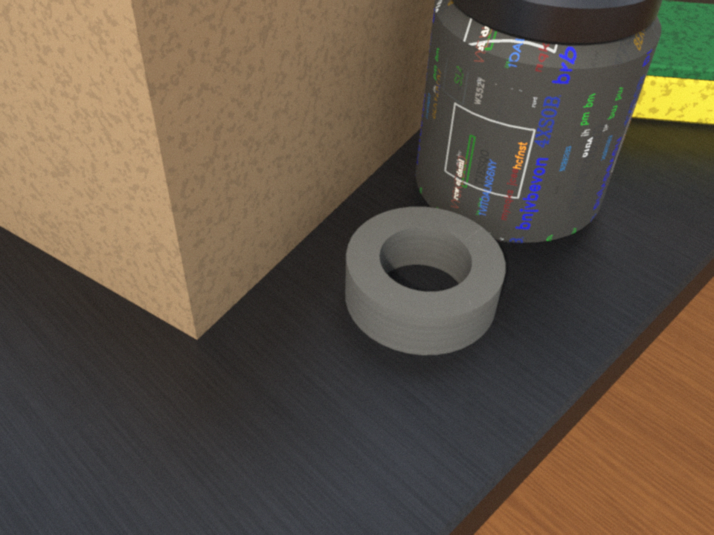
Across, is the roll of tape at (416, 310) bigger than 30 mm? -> yes
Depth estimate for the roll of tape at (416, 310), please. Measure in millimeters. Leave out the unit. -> 232
